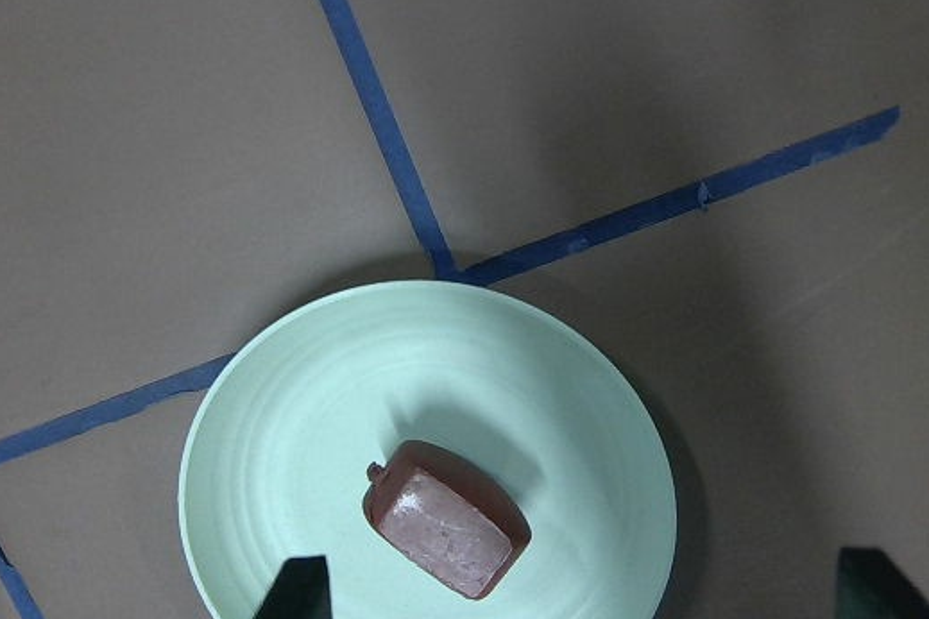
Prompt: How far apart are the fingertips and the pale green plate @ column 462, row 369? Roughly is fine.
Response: 0.18 m.

